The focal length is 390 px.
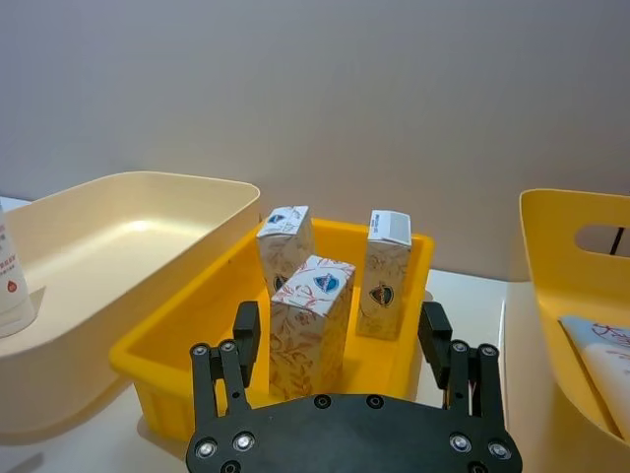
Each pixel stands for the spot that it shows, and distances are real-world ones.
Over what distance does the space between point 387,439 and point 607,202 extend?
1.185 ft

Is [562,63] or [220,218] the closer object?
[562,63]

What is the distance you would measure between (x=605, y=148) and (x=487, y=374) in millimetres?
324

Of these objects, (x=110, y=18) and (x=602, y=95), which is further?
(x=110, y=18)

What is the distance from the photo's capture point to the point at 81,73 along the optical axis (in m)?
0.537

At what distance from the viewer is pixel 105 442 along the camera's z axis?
26.0cm

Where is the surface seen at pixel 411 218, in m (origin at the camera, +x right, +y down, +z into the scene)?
(0.111, -0.021, 0.451)

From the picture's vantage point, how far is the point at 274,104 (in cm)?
45.2

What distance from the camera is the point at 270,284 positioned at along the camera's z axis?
0.332 metres

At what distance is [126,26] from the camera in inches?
18.81

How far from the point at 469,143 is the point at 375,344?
22.3 cm

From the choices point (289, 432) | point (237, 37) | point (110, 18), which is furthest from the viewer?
point (110, 18)

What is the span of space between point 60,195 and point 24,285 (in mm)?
156

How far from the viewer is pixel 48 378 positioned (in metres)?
0.247

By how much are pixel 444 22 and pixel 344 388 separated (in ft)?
1.107

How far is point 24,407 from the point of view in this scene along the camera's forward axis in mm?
247

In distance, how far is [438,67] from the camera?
0.374 metres

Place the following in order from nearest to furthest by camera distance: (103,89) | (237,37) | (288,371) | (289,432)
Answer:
(289,432) < (288,371) < (237,37) < (103,89)

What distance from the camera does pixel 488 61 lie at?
0.357 metres

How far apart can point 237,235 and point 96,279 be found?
18.0cm

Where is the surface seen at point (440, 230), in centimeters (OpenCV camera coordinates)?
(14.2, -0.8, 44.5)

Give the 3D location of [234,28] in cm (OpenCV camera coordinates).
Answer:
(-9.2, -23.3, 43.0)
